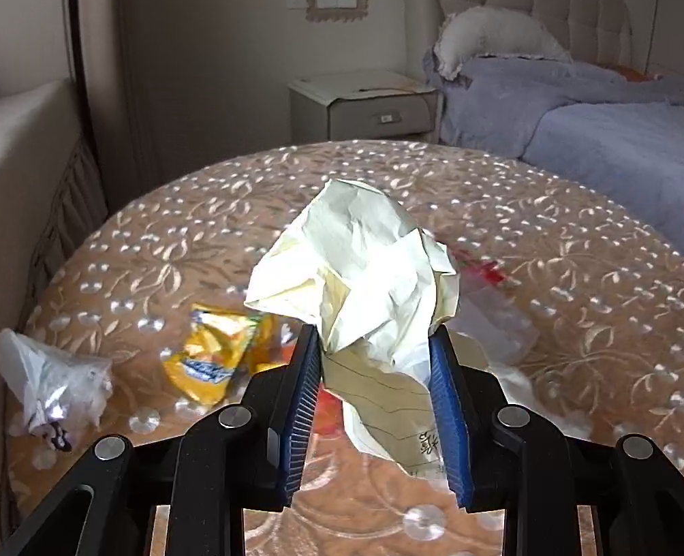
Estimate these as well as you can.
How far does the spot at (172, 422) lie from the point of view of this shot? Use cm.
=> 26.8 centimetres
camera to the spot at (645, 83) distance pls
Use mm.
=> 1627 millimetres
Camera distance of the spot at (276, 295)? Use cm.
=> 13.3 centimetres
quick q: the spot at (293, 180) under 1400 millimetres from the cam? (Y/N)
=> Y
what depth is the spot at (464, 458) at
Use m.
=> 0.073 metres
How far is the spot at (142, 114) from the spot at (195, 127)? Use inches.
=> 17.0 inches
